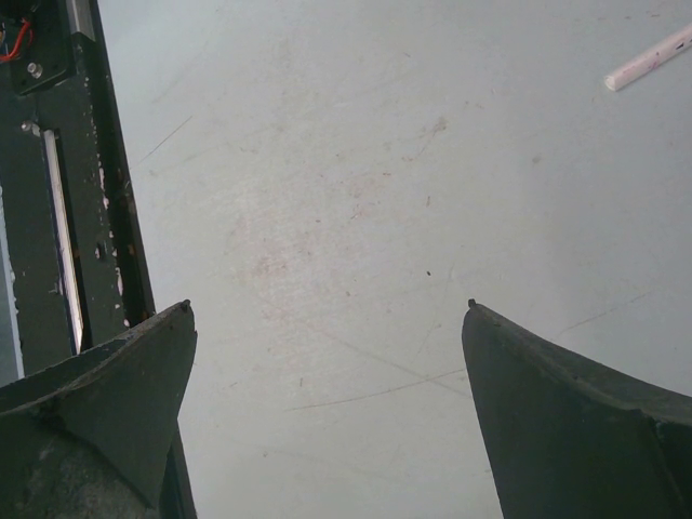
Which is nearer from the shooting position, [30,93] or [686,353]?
[686,353]

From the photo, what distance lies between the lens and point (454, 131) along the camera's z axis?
1.113 feet

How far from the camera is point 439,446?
1.059 ft

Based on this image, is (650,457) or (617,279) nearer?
(650,457)

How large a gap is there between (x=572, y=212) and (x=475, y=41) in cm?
14.2

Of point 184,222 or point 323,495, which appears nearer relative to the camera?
point 323,495

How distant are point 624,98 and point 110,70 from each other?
1.408ft

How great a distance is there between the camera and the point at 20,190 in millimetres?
438

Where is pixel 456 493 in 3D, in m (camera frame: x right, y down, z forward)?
(0.075, 0.159, 0.317)

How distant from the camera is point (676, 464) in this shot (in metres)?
0.058

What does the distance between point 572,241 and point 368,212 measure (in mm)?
141

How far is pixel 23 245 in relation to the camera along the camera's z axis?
431 mm

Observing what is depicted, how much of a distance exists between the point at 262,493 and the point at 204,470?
0.052 m

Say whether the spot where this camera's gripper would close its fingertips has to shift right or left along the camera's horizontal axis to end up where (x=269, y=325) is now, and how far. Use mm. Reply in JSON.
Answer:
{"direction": "left", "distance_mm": 54}

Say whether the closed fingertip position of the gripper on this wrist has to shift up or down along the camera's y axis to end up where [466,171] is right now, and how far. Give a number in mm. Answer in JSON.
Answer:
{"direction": "up", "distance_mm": 80}

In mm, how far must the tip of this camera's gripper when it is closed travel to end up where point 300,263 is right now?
215

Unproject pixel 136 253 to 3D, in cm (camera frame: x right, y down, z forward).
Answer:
(-18.8, -0.5, 41.1)

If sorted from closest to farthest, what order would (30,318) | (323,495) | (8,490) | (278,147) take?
1. (8,490)
2. (323,495)
3. (278,147)
4. (30,318)

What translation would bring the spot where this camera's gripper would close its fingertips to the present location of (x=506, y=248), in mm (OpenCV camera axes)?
(116, -25, 174)

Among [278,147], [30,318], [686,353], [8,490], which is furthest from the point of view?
[30,318]

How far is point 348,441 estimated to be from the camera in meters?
0.340

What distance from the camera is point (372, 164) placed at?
13.92 inches

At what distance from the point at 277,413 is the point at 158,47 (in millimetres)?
338

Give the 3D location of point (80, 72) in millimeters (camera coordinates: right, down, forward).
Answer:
(-253, -177, 433)

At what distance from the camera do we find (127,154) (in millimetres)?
415

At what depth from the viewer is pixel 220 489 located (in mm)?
363

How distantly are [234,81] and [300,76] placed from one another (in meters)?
0.060
